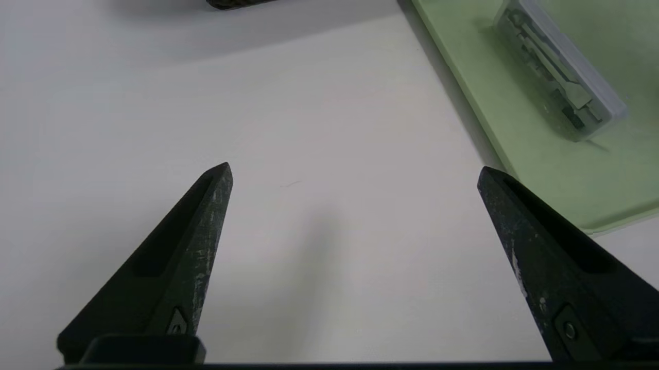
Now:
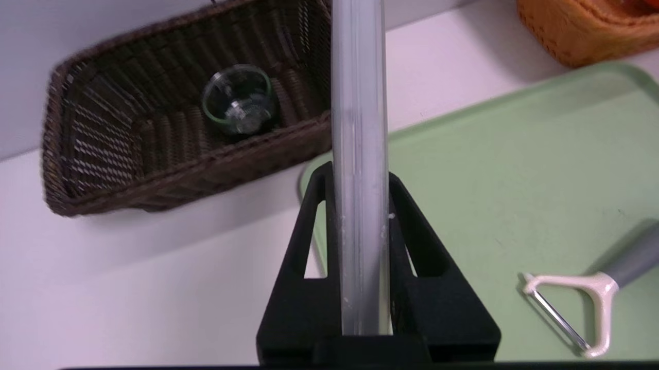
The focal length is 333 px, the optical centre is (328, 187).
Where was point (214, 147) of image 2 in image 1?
out of view
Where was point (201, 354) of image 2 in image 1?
[291, 154]
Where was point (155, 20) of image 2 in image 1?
out of view
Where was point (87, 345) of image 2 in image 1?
[124, 146]
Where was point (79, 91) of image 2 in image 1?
out of view
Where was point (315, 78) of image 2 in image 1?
out of view
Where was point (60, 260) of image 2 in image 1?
[65, 55]
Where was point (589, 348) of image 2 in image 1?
out of view
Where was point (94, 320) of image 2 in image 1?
[131, 121]
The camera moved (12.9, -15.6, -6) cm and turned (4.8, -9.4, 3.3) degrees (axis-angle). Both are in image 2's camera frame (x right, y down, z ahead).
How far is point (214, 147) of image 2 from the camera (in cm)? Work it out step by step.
In image 1: out of view, so can't triangulate
Depth ~ 38.5 cm
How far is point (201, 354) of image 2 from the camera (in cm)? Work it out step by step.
In image 1: (291, 154)
Lens distortion: small
With the camera's turn undone = (291, 154) rotated by (-4.8, 9.4, -3.3) degrees = (345, 183)
Parallax in y = 183 - 354 = -171 px
Pixels from centre = 183 - 187 = -4 px
Depth = (focal length * move down - pixels from centre * move ahead) / parallax = (333 * (-15.6) - (-4) * (-6)) / (-171) = (-5194.8 - 24) / (-171) = -5218.8 / (-171) = 30.5 cm
